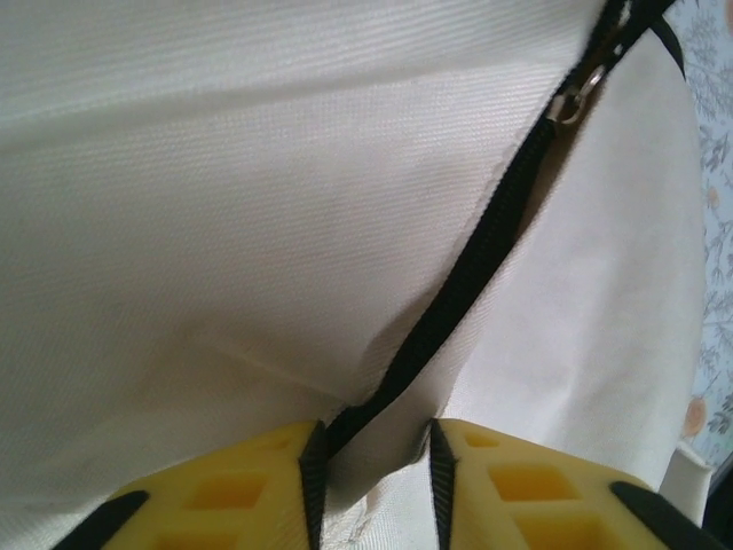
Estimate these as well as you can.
What planar nudge makes the fingers point straight at the black zipper tape at (481, 253) (mm)? Right: 29 millimeters / up: 24 millimeters.
Measured only along the gripper's pointing direction, how far away from the fingertips is the black zipper tape at (481, 253) (mm)? Roughly 44 millimeters.
